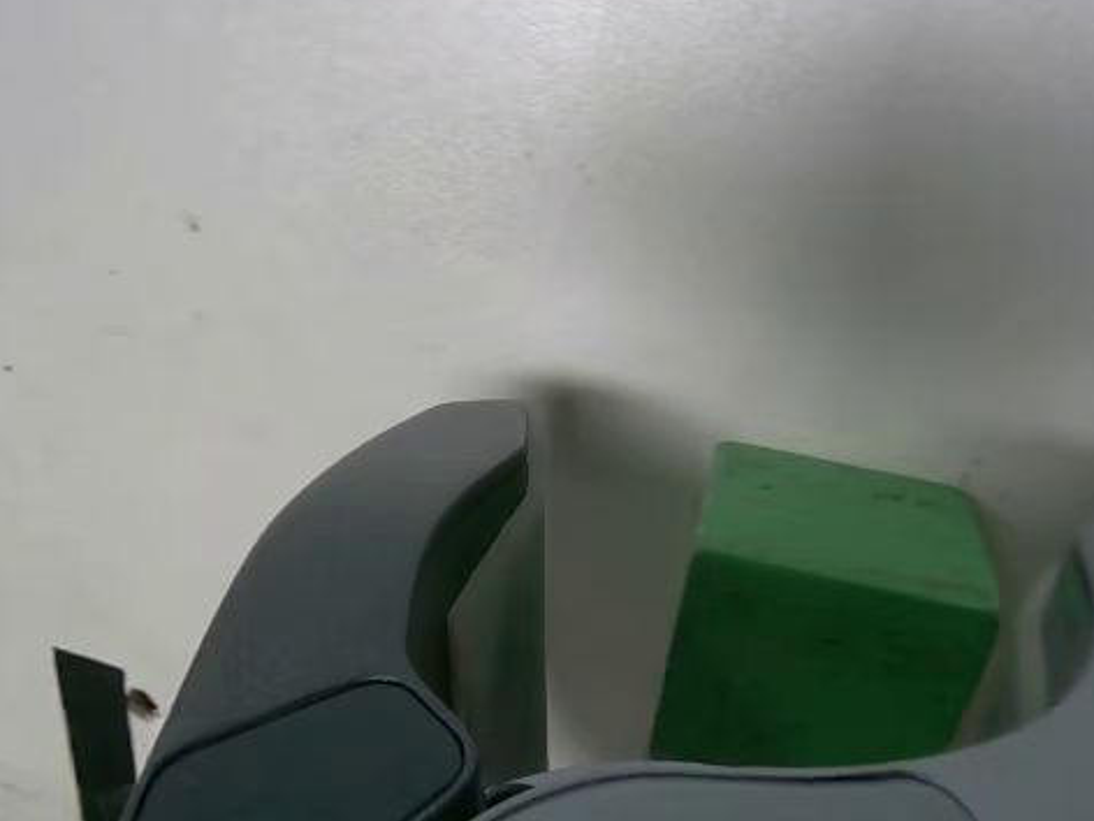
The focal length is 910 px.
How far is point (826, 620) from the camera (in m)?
0.11
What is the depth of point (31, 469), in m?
0.20
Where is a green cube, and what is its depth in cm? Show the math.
Location: (837, 618)
Edge pixels: (684, 597), (987, 658)
Span in the image = sqrt((987 - 684)**2 + (658 - 597)**2) = 309 px
Physical span ~ 3.8 cm
Depth = focal length * physical span / span in the image = 910 * 3.8 / 309 = 11.2 cm
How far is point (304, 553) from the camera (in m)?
0.09
